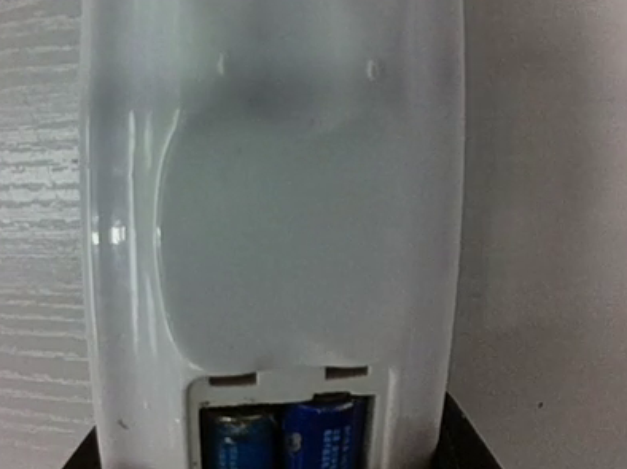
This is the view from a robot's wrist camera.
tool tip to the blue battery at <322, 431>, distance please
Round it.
I estimate 0.03 meters.
